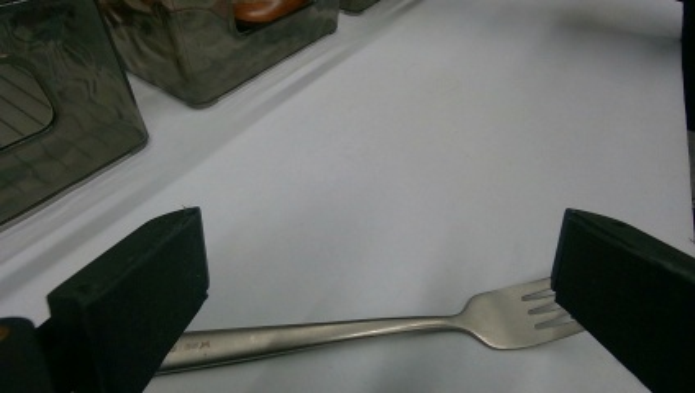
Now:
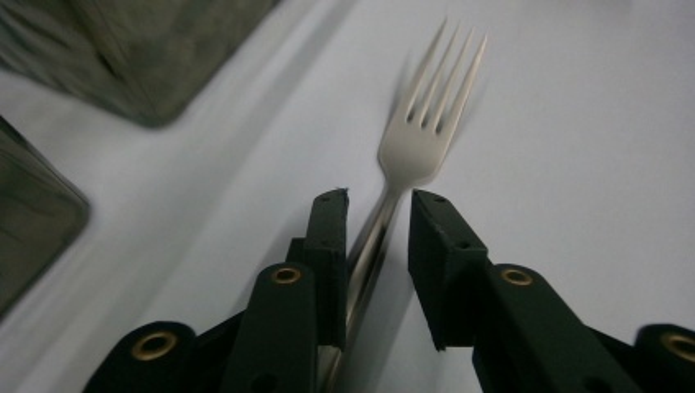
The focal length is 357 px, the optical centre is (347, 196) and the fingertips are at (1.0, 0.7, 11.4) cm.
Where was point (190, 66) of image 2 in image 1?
[225, 77]
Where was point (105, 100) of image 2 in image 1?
[173, 89]
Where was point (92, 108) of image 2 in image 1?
[165, 94]
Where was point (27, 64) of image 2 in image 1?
[137, 67]
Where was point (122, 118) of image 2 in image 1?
[179, 101]
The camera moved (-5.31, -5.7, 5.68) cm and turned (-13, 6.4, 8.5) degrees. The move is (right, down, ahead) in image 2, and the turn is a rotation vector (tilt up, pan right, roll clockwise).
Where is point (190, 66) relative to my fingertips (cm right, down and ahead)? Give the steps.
Same point in image 1: (225, 77)
Lens distortion: small
Without the rotation = (225, 77) rotated by (13, -6.4, -8.5) degrees = (136, -4)
Parallax in y = -4 - 66 = -70 px
Pixels from centre = -4 - 196 = -200 px
Depth = (focal length * move down - pixels from centre * move ahead) / parallax = (357 * (-5.7) - (-200) * 5.68) / (-70) = (-2034.9 - (-1136)) / (-70) = -898.9 / (-70) = 12.8 cm
Right of the camera = (x - centre x) * depth / focal length = (190 - 347) * 12.8 / 357 = -5.6 cm
Down from the camera = (y - centre y) * depth / focal length = (66 - 196) * 12.8 / 357 = -4.7 cm
Offset = (right, down, depth) - fingertips = (-5.6, -4.7, 12.8) - (1.0, 0.7, 11.4) = (-6.6, -5.4, 1.4) cm
Would the fingertips close on that exact spot? no
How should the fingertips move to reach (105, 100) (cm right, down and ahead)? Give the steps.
Same point in image 1: (173, 89)
Lens distortion: small
Without the rotation = (173, 89) rotated by (13, -6.4, -8.5) degrees = (77, 17)
Parallax in y = 17 - 100 = -83 px
Pixels from centre = 17 - 196 = -179 px
Depth = (focal length * move down - pixels from centre * move ahead) / parallax = (357 * (-5.7) - (-179) * 5.68) / (-83) = (-2034.9 - (-1016.72)) / (-83) = -1018.18 / (-83) = 12.3 cm
Right of the camera = (x - centre x) * depth / focal length = (105 - 347) * 12.3 / 357 = -8.3 cm
Down from the camera = (y - centre y) * depth / focal length = (100 - 196) * 12.3 / 357 = -3.3 cm
Offset = (right, down, depth) - fingertips = (-8.3, -3.3, 12.3) - (1.0, 0.7, 11.4) = (-9.3, -4.0, 0.9) cm
Would the fingertips close on that exact spot? no
